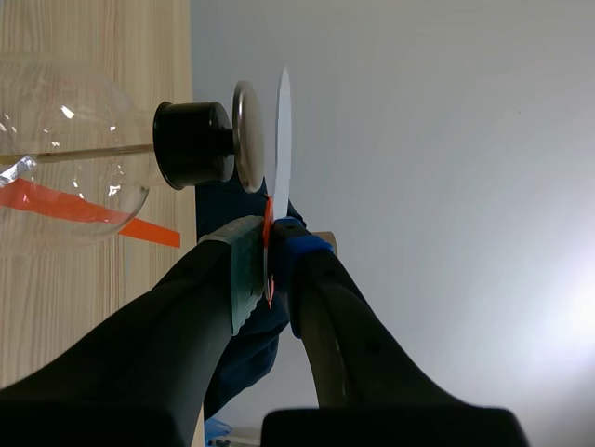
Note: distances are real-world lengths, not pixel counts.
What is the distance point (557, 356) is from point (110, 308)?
1.821m

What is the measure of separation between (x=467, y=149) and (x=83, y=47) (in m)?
0.964

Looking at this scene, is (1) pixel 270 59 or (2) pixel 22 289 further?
(1) pixel 270 59

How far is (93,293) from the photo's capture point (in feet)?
0.913

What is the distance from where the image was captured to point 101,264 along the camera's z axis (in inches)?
11.54

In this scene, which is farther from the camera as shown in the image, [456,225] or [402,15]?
[456,225]

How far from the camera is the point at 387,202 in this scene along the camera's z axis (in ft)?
3.608

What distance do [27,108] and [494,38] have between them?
99.0cm

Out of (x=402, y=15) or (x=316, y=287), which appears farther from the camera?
(x=402, y=15)

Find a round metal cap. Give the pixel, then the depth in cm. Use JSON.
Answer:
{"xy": [246, 134], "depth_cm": 14.8}

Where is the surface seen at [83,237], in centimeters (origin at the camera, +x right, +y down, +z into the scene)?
(-16.6, 1.2, 27.2)

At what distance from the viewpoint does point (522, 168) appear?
1.039 metres

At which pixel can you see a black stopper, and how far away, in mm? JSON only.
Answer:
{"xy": [191, 142], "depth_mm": 150}

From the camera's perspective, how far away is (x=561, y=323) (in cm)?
140.5

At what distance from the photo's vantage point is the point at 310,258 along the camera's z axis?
98 millimetres

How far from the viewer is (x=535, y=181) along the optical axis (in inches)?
41.70

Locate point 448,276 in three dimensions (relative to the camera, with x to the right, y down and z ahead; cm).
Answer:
(50.6, 19.0, 126.3)

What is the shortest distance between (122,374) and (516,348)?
179.0cm

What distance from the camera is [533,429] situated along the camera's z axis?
191.8 cm
